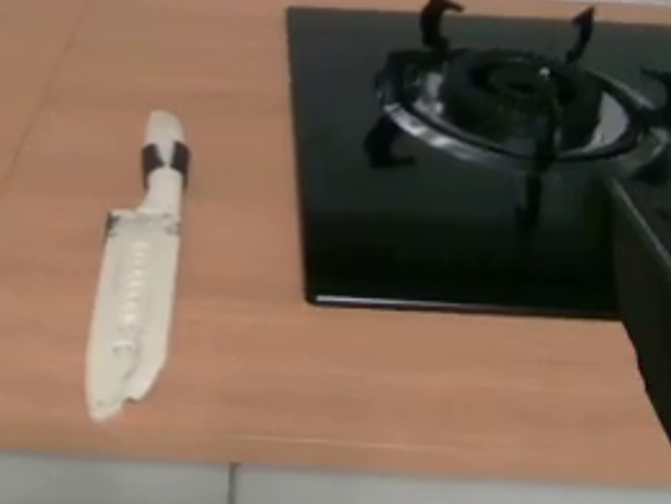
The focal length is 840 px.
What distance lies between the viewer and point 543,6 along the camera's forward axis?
90.8cm

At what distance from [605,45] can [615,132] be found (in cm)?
16.4

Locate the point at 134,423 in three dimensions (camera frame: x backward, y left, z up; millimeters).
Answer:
(-392, 96, -81)

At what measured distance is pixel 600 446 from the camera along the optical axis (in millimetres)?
427

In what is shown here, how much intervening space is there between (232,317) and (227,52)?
31.3 cm

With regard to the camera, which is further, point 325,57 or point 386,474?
point 325,57

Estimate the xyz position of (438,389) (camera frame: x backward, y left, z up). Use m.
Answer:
(-0.432, -0.049, -0.068)

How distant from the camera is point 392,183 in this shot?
0.56m

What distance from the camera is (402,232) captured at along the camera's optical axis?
514mm

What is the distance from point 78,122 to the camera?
0.57 meters

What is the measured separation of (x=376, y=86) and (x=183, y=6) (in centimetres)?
21.7

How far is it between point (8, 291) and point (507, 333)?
0.871 feet

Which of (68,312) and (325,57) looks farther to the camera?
(325,57)

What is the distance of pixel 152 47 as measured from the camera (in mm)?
676

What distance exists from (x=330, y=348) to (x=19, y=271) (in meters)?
0.17

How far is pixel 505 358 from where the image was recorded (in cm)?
45.1

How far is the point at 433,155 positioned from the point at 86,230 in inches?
9.69

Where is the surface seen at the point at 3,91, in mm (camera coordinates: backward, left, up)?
(-590, 247, 120)

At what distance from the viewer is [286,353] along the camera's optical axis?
43.1 centimetres

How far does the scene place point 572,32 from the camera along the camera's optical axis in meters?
0.81
